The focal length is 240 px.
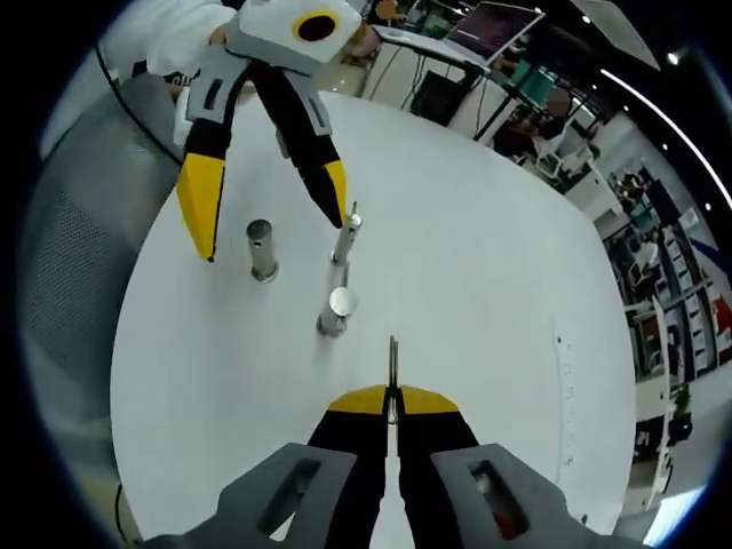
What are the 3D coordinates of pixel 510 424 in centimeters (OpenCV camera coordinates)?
(15.5, 17.4, 22.3)

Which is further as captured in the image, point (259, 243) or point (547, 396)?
point (547, 396)

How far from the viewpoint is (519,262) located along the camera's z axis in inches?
13.63

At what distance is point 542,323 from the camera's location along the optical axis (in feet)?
1.018

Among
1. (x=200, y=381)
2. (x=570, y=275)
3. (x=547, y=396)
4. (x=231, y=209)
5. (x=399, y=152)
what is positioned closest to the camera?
(x=200, y=381)

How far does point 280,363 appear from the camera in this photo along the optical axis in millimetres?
181

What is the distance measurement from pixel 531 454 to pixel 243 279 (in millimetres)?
401

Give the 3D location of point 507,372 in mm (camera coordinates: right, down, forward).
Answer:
(152, 113, 251)

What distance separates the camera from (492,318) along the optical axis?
0.277 meters

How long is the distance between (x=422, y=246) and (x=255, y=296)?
0.193 m

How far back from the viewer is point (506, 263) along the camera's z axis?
0.331 metres

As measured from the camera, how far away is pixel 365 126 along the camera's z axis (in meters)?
0.367

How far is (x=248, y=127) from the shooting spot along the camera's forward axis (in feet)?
0.930

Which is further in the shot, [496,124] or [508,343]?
[496,124]

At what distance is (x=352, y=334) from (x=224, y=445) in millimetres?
157

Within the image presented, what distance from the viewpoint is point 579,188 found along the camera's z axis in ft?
7.531

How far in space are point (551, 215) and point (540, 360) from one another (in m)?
0.405

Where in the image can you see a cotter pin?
(394, 366)
